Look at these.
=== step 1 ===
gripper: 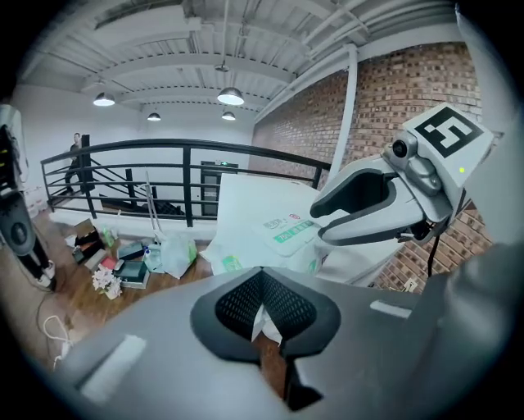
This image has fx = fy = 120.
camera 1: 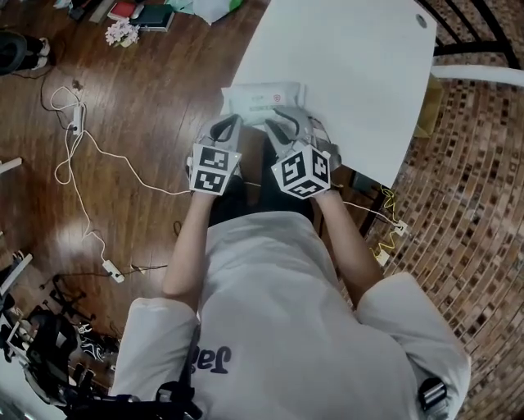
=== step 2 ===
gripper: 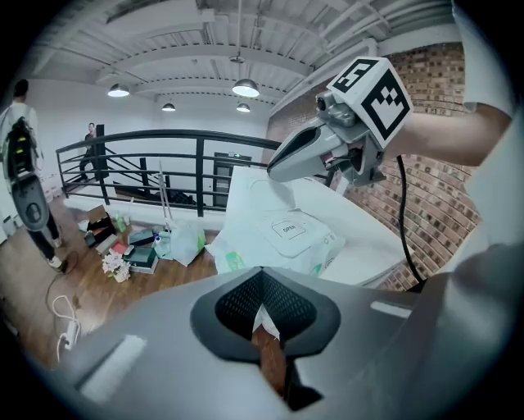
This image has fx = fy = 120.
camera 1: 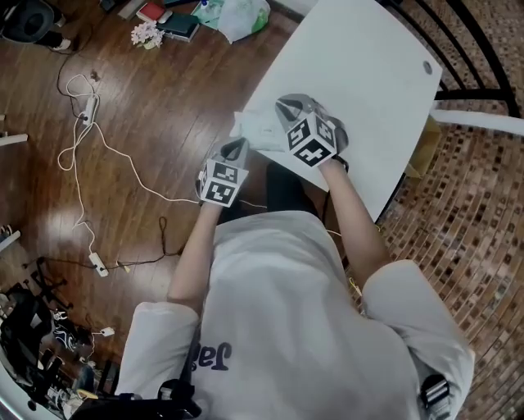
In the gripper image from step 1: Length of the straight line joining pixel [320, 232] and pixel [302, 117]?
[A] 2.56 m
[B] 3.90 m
[A] 2.56 m
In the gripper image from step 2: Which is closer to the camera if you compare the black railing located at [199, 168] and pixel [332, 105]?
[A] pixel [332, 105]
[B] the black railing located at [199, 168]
[A] pixel [332, 105]
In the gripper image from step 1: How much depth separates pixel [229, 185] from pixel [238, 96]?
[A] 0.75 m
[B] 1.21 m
[B] 1.21 m
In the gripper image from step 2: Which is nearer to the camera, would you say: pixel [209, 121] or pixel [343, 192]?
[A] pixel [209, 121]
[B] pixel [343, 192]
[B] pixel [343, 192]
